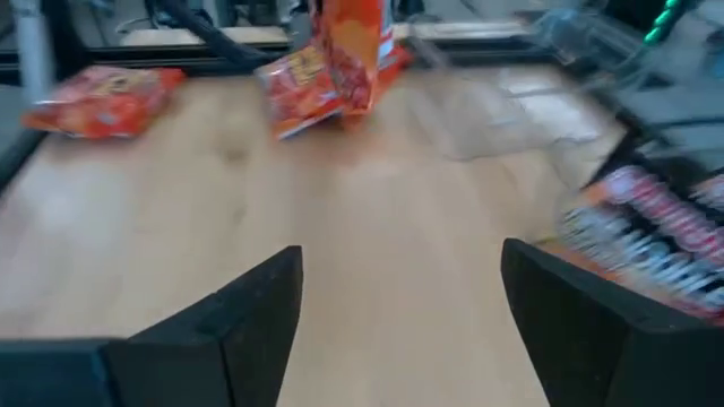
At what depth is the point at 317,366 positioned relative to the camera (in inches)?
9.91

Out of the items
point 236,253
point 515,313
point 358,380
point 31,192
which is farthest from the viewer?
point 31,192

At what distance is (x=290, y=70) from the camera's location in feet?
1.462

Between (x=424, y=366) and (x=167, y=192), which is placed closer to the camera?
(x=424, y=366)

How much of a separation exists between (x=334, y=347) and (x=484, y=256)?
6.09 inches

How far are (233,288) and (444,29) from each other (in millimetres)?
667

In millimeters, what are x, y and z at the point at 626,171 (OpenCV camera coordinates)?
(196, -24, 270)

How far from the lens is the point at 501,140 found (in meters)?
0.451

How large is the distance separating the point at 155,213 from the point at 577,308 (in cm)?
35.8

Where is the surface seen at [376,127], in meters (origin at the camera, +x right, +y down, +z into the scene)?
(0.019, -0.095, 0.458)

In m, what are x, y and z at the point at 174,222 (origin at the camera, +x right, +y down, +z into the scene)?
(-0.171, 0.017, 0.336)

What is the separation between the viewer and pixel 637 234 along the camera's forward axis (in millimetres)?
251

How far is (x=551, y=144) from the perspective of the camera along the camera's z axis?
1.477 ft

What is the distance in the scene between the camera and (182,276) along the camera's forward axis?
297 mm

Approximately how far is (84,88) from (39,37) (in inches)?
3.49

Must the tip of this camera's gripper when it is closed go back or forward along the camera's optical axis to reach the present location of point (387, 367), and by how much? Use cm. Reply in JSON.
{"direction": "forward", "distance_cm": 14.4}

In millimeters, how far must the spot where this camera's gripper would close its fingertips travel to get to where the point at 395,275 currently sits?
203

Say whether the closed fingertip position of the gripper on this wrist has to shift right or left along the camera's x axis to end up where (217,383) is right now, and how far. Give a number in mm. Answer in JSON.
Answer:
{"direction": "left", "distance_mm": 33}

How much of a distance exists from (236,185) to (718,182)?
382mm

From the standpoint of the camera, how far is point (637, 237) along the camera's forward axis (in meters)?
0.251

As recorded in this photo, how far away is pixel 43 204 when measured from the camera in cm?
34.3

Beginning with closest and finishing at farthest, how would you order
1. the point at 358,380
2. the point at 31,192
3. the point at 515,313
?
the point at 515,313 < the point at 358,380 < the point at 31,192

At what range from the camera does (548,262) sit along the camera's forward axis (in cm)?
8.9

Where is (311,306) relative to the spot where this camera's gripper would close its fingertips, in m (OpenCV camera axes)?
(-0.048, 0.061, 0.174)

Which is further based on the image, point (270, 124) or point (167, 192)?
point (270, 124)

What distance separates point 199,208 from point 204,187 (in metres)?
0.030
